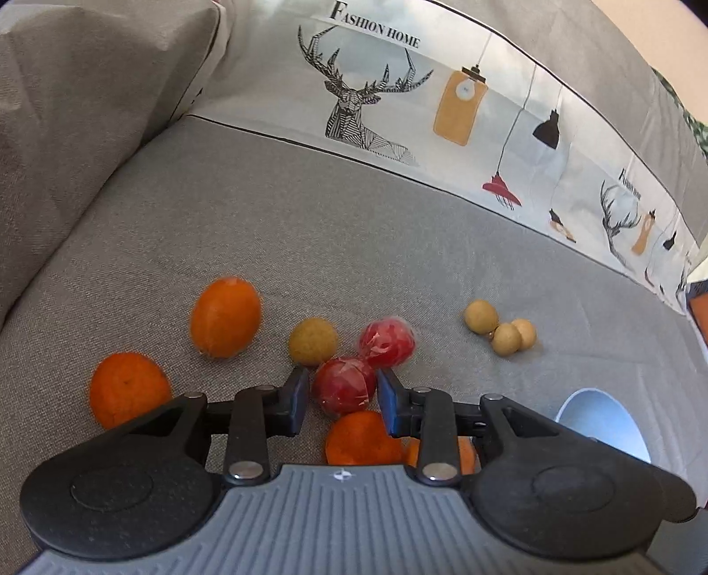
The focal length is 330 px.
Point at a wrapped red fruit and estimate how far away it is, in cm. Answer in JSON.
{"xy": [339, 387], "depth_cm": 14.5}
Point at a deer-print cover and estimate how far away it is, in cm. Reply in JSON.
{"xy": [376, 97], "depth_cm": 39.4}
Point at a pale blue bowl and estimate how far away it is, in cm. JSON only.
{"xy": [606, 425], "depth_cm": 22.1}
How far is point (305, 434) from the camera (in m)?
0.158
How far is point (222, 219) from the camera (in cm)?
22.5
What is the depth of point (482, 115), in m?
0.416
